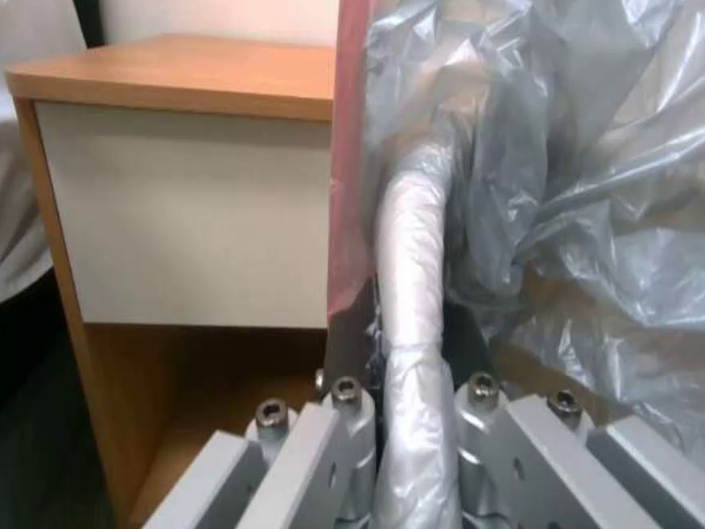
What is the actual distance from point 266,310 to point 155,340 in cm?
23.2

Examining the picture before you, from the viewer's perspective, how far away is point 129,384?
456mm

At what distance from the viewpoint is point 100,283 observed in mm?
358

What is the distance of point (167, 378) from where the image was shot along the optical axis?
1.833 feet

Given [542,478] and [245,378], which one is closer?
[542,478]

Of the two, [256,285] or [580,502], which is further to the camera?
[256,285]

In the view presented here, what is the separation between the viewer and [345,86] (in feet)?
0.433

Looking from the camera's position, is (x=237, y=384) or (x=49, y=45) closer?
(x=49, y=45)

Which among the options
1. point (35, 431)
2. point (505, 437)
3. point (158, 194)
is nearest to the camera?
point (505, 437)

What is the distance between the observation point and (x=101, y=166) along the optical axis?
0.321 meters

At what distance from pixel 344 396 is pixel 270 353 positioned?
60.3 centimetres

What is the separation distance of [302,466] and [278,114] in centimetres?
26.0

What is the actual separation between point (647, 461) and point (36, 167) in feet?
1.313

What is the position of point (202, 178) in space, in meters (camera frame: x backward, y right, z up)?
(-0.329, -0.124, 0.053)

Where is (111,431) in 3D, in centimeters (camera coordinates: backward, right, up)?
(-42.6, -25.9, -13.5)

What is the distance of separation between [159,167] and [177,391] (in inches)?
13.81

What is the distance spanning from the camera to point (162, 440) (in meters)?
0.540

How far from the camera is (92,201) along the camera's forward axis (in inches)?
13.04

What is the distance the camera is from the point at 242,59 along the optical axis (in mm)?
429

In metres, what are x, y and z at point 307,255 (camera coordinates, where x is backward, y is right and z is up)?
(-0.360, -0.040, 0.006)

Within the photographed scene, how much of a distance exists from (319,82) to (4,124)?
10.48 inches

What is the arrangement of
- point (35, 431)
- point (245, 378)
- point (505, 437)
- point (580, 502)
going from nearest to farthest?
point (580, 502) < point (505, 437) < point (35, 431) < point (245, 378)

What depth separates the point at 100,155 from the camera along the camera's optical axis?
31.7 centimetres
